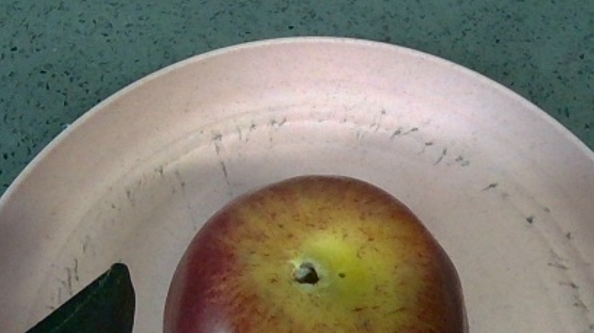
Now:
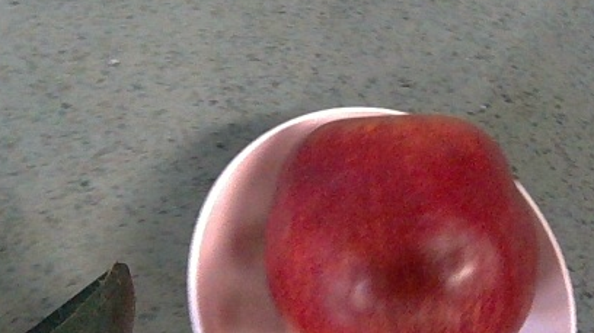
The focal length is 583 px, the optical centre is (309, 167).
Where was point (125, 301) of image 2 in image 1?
on the gripper
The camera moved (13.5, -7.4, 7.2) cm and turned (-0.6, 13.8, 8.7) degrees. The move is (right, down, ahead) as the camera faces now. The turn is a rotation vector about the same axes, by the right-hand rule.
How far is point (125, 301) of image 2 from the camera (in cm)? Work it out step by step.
Same point in image 1: it moves with the camera, so can't triangulate
Estimated depth: about 9.8 cm
